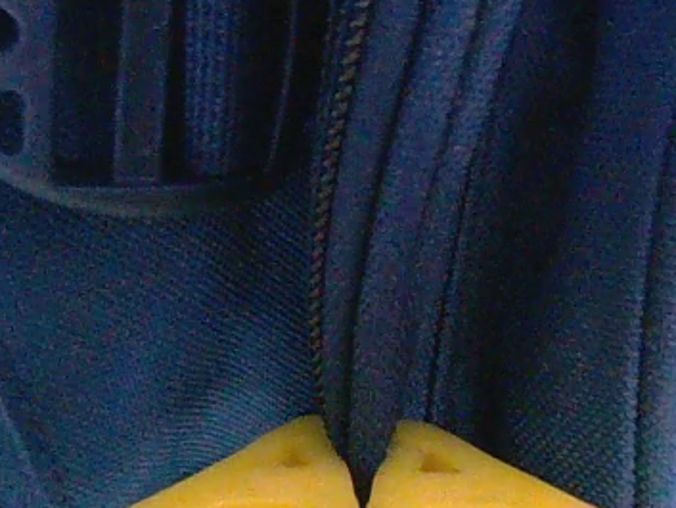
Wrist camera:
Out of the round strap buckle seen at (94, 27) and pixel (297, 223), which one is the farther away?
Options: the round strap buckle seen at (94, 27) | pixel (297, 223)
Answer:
pixel (297, 223)
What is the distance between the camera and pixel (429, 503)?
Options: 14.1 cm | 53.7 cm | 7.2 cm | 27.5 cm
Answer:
7.2 cm
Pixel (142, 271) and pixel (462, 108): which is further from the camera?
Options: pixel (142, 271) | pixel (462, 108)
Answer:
pixel (142, 271)
